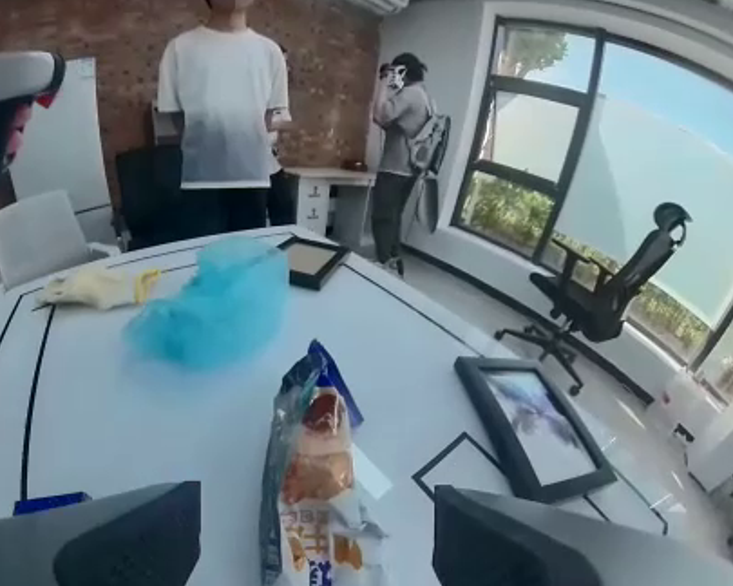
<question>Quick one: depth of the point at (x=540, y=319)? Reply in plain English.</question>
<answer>The point at (x=540, y=319) has a depth from the camera of 2.35 metres.</answer>
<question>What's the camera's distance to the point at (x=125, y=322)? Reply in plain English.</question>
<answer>In this image, the depth of the point at (x=125, y=322) is roughly 0.24 metres.</answer>
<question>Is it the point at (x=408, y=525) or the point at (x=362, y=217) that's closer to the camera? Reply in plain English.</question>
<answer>In the comparison between the point at (x=408, y=525) and the point at (x=362, y=217), the closer to the camera is the point at (x=408, y=525).</answer>
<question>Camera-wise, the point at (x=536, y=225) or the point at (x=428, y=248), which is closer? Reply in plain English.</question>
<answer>For the point at (x=536, y=225) versus the point at (x=428, y=248), closer to the camera is the point at (x=536, y=225).</answer>
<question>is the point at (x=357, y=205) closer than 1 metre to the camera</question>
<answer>no</answer>
